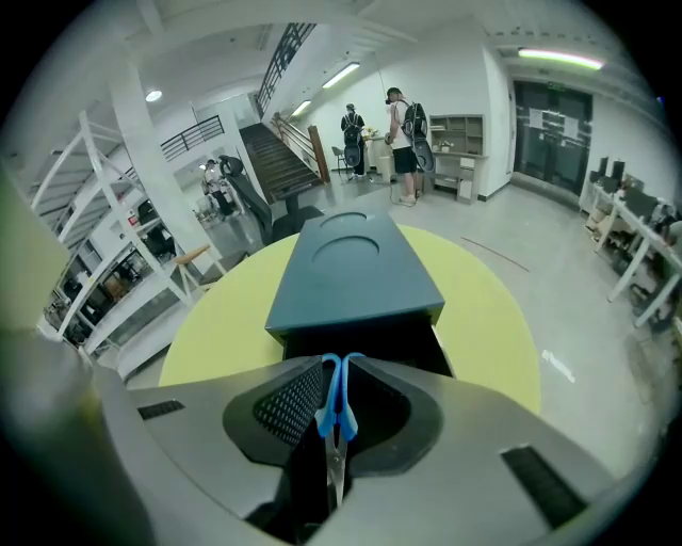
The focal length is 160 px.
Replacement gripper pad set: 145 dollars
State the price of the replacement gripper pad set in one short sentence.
The replacement gripper pad set costs 145 dollars.
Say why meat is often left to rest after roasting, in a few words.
To keep its juices in
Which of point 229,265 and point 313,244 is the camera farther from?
Point 229,265.
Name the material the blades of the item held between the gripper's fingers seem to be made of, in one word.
Metal
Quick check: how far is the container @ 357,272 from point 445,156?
273.1 cm.
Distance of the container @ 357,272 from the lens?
15.0 cm.
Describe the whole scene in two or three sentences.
A gripper holds a pair of blue-handled scissors in front of a dark box with an open drawer, which sits on a round yellow table. Behind it is a large, bright indoor space with a pale floor, a staircase and desks along the sides. A few people are standing in the background, some of them wearing backpacks.
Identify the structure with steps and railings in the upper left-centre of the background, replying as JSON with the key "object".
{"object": "staircase"}
